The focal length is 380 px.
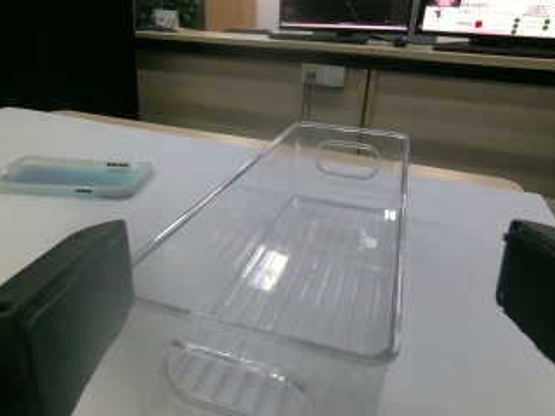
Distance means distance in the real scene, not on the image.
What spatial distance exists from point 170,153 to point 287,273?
10.62 inches

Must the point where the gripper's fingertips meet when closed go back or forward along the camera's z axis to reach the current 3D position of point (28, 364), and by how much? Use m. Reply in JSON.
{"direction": "back", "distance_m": 0.057}

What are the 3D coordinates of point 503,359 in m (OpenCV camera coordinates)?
(0.122, 0.082, 0.200)

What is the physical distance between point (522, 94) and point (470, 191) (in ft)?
3.965

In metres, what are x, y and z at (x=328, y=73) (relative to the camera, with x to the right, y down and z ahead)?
(0.200, -0.526, 1.471)

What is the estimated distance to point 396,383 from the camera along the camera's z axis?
0.185 meters

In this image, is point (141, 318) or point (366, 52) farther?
point (366, 52)

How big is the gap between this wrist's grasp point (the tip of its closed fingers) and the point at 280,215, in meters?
0.218

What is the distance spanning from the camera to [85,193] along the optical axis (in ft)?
1.144

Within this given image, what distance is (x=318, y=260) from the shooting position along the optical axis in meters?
0.277

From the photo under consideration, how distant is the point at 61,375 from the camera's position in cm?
6.3

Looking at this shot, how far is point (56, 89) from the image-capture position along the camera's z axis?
1.390 meters

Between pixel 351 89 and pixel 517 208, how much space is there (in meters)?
1.225

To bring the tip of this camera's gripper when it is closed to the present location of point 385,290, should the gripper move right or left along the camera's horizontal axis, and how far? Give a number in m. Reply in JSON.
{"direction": "right", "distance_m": 0.062}

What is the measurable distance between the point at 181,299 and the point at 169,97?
1689 millimetres

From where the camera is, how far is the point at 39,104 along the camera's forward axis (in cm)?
129.7

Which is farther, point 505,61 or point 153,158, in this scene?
point 505,61

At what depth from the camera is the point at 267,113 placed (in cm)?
161.7

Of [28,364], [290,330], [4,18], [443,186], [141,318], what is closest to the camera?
[28,364]

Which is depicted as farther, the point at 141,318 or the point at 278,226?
the point at 278,226

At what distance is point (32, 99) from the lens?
1.264m

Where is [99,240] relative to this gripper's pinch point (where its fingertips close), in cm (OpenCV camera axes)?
(-4.7, 0.0, -3.4)

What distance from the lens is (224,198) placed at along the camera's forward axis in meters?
0.211

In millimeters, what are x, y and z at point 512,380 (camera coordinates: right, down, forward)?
(119, 88, 189)

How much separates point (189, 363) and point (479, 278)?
0.203 m

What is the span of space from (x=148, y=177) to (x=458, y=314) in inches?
12.22

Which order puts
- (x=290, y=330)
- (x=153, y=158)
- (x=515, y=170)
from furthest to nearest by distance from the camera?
(x=515, y=170) > (x=153, y=158) > (x=290, y=330)
